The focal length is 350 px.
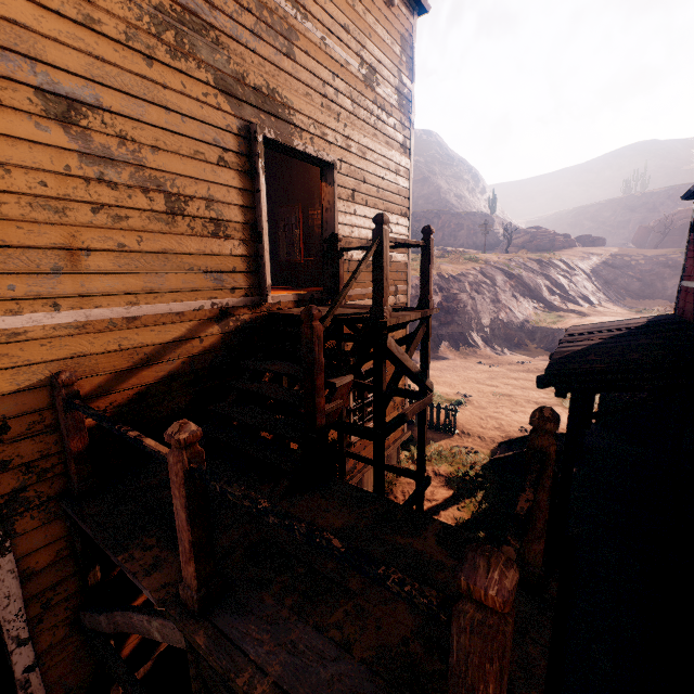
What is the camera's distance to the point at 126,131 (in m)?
3.43

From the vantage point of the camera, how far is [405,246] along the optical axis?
519 cm

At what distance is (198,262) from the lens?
420 cm

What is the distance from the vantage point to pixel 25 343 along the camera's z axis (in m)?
3.00

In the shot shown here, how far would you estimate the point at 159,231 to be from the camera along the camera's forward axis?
149 inches

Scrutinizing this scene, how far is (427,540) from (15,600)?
370cm

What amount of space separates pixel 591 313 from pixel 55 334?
3125 cm

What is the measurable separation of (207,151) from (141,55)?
3.17ft

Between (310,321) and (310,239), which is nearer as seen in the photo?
(310,321)

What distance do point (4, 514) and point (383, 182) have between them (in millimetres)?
7591

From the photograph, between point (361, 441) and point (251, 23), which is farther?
point (361, 441)

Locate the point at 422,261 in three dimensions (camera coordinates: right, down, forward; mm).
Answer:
(1094, -1235, 5035)

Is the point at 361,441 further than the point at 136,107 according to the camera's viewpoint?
Yes

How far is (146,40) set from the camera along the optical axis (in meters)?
3.49

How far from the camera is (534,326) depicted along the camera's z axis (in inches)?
985

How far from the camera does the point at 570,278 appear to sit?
1201 inches

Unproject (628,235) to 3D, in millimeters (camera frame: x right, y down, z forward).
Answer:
(50456, -19929, 62219)

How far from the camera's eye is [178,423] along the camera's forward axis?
1.92 metres

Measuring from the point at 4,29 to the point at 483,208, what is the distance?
262ft

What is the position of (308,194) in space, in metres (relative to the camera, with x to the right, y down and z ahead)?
(-1.12, -4.45, 10.14)

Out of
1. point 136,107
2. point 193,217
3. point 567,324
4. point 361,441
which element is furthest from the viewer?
point 567,324

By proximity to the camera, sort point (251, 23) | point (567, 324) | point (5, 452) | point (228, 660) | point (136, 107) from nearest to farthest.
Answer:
point (228, 660), point (5, 452), point (136, 107), point (251, 23), point (567, 324)

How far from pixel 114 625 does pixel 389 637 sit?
235 cm
